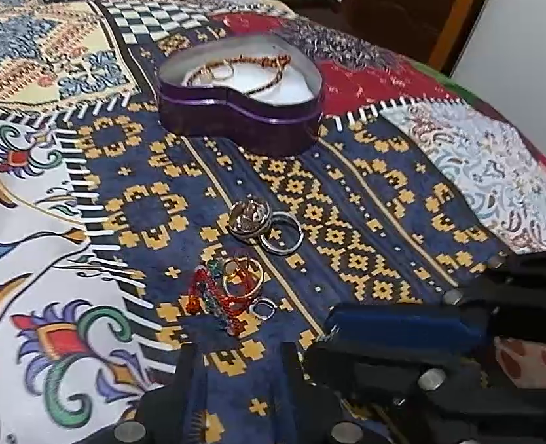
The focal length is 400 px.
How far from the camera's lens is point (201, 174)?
210 mm

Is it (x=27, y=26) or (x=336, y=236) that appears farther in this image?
(x=27, y=26)

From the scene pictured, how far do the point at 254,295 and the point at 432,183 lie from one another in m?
0.128

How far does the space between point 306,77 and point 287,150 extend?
5.2 cm

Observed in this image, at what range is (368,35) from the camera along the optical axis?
6.493ft

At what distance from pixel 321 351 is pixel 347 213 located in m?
0.090

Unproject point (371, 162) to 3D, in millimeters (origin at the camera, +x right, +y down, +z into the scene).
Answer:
(57, -34, 226)

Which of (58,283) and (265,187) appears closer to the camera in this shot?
(58,283)

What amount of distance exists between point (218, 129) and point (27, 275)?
136 millimetres

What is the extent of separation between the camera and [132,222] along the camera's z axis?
0.181 meters

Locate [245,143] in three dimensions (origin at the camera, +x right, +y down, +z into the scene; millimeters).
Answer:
(-15, -44, 225)

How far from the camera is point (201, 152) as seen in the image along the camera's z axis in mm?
222

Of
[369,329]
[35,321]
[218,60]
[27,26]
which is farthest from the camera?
[27,26]

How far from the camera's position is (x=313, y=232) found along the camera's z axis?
19.3 cm

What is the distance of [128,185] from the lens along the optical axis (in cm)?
19.8

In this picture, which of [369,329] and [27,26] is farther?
[27,26]

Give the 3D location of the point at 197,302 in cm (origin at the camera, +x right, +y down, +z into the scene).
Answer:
(-3.0, 3.2, 15.6)

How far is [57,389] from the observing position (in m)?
0.100

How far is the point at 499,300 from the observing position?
0.123 metres

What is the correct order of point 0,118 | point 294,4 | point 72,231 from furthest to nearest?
1. point 294,4
2. point 0,118
3. point 72,231

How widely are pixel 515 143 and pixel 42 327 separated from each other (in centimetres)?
32.8

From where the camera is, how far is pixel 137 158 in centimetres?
21.4

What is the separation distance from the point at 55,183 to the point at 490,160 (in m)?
0.268
